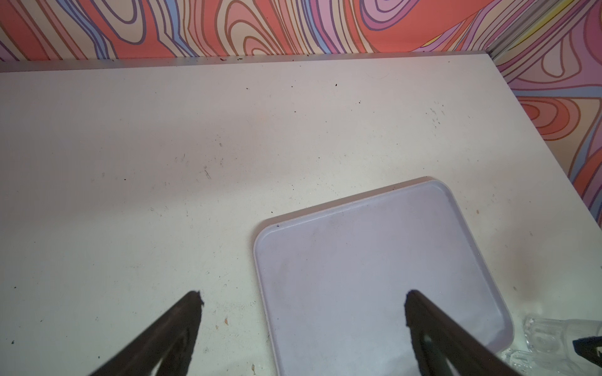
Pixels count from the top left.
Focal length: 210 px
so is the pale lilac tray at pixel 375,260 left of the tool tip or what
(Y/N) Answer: N
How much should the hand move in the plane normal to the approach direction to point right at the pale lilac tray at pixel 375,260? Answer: To line the gripper up with the pale lilac tray at pixel 375,260 in its own frame, it should move 11.9cm right and 16.6cm down.
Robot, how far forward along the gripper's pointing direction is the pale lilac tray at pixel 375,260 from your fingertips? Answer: Measured along the approach axis, the fingertips are short of the pale lilac tray at pixel 375,260 by 18.9cm.
